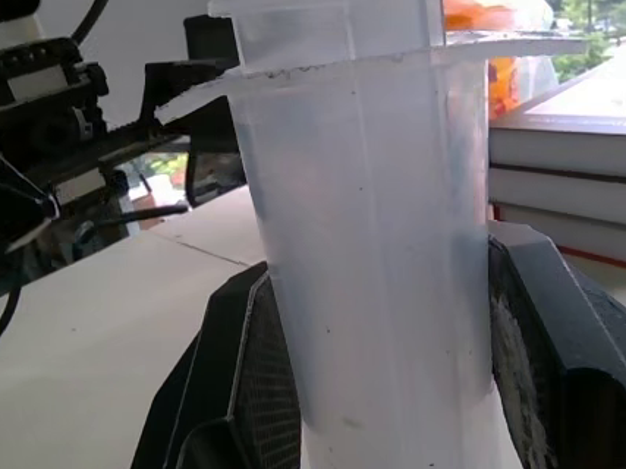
<question>closer to camera: the spot at [207, 255] or the spot at [244, 362]?</question>
<answer>spot at [244, 362]</answer>
<question>Which of the spot at [8, 41] or the spot at [326, 374] is the shorter distance from the camera?</question>
<answer>spot at [326, 374]</answer>
<question>In three-dimensional space, how far apart are the spot at [173, 400] and the spot at [8, 41] in cm?</question>
<answer>16.3</answer>
<question>How far away does the spot at [292, 71] sit from the point where this was shot in cm?</question>
<answer>7.2</answer>
<question>Calculate the distance from the spot at [207, 255] to the spot at [544, 264]. Give it in cm.</question>
<answer>50.8</answer>
<question>Tell me how far it is between the spot at [292, 71] and the spot at [244, 362]. Give it in cm.</question>
<answer>3.7</answer>
